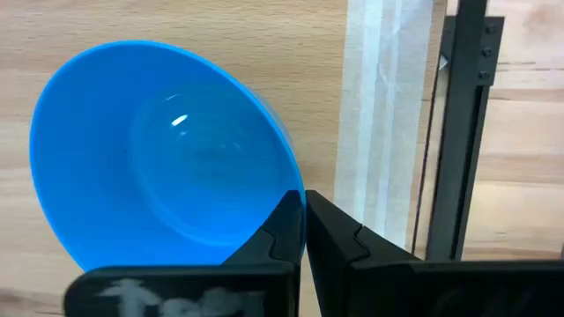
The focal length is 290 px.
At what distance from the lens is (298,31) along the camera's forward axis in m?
0.153

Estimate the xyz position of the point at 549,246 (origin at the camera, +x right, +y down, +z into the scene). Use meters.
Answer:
(0.297, 0.097, 0.315)

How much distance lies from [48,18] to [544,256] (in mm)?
491

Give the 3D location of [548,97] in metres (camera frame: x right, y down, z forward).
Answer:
(0.269, -0.061, 0.286)

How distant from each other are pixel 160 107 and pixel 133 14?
0.194 ft

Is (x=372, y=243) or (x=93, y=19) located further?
(x=93, y=19)

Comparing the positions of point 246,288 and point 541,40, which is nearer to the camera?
point 246,288

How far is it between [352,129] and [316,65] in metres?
0.040

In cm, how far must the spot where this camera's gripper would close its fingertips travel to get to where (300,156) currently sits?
6.1

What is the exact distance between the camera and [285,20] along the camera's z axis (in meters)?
0.152

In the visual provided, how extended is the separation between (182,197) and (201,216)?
0.014 metres

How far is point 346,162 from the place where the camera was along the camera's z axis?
6.52 inches

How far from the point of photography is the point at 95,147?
134mm

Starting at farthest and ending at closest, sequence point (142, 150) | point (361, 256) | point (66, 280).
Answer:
point (66, 280) → point (142, 150) → point (361, 256)

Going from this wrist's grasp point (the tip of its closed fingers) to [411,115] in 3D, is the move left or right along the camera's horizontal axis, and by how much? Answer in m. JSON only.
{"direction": "right", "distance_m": 0.061}

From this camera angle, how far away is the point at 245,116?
0.471 ft

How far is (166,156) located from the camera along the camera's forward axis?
15.2 cm

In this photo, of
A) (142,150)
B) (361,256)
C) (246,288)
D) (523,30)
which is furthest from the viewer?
(523,30)

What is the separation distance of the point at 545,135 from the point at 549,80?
0.055m

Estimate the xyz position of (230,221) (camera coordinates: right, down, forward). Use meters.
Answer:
(-0.027, 0.034, 0.156)

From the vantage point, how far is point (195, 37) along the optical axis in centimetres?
15.5

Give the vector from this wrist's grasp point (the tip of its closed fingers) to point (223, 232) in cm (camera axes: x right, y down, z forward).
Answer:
(-4.2, 2.2, 4.7)

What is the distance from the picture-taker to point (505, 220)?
1.026 feet

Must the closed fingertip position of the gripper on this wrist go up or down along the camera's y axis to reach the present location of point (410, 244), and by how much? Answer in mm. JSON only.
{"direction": "down", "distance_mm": 33}

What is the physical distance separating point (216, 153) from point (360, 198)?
87 millimetres

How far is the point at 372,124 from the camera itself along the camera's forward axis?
0.160 m
